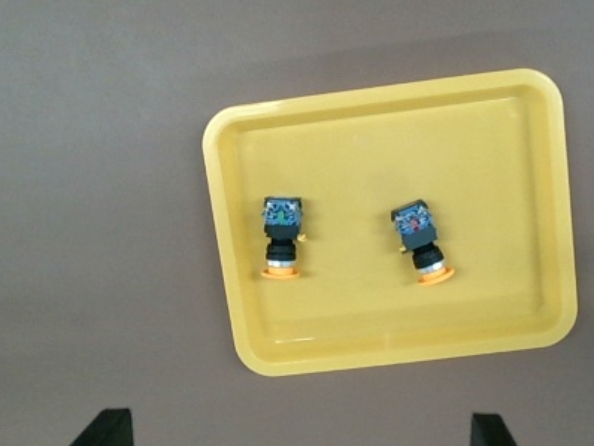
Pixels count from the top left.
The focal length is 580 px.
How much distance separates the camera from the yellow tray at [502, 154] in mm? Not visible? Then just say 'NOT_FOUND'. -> 544 mm.
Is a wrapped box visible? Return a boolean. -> False
